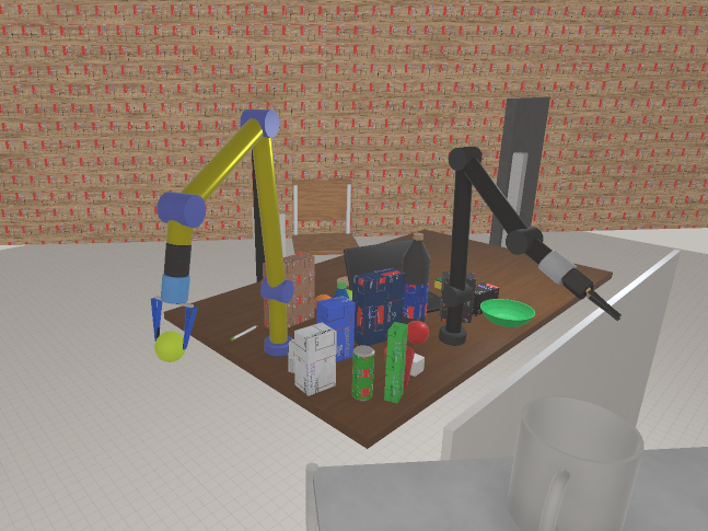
1. What distance is the can at (362, 372) from the camera at?
Around 1.27 meters.
2. Give me the depth of the ball at (170, 346).
Somewhere near 1.04 meters.
3. Checking: how far is the spot at (359, 287) from my camera right now?
Around 1.52 meters.
4. For this image, is the camera closer to the box at (339, 321) or not, when compared with the bowl at (507, 312)?
yes
5. How much more distant from the viewpoint is the spot at (440, 313) than the spot at (325, 346)?
0.48 meters, approximately.
6. More than 1 meter between the camera and the spot at (343, 330)?
yes
